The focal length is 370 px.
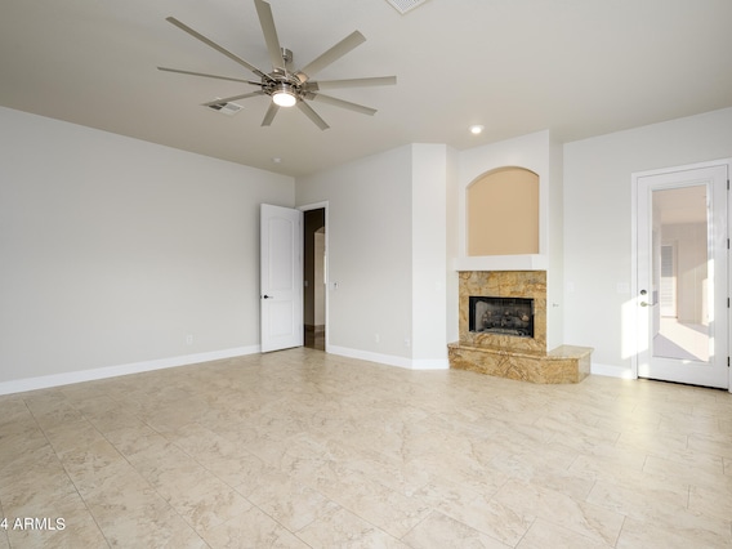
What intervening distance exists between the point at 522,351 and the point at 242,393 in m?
3.30

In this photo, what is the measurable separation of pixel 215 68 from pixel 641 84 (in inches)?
150

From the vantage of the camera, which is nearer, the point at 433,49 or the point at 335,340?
the point at 433,49

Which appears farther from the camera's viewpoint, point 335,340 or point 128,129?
point 335,340

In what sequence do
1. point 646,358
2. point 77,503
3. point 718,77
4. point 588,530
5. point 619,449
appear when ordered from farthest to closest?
point 646,358, point 718,77, point 619,449, point 77,503, point 588,530

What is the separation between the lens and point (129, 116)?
424 cm

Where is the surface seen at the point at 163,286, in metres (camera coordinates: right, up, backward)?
(-2.76, -0.17, -5.22)

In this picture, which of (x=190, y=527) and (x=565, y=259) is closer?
(x=190, y=527)

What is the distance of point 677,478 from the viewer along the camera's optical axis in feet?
7.24

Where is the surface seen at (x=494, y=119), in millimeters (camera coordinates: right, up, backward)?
(1445, 1742, -4093)

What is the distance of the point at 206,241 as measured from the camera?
565 cm

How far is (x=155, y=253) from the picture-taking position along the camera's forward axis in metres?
5.16

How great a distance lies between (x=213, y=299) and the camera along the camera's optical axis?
18.8 ft

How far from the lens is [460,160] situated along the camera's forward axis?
5.18 metres

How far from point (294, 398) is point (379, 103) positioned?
3.13 meters

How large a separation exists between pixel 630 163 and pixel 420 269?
2.83 m

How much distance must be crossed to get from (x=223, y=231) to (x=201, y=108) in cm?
219

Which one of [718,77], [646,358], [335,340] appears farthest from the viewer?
[335,340]

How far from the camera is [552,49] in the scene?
9.24 feet

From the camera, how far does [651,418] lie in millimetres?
3125

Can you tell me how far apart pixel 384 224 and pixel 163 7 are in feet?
11.1

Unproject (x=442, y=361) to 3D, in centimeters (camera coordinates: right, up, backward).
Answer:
(103, -116, -491)

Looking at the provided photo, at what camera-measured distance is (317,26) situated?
2638 mm
